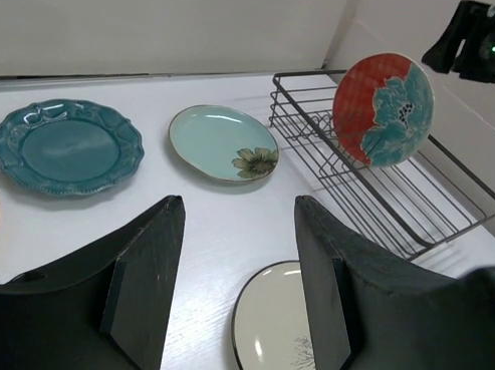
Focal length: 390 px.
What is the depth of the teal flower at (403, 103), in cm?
68.6
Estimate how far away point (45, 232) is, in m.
0.48
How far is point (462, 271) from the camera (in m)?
0.67
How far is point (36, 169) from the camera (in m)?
0.54
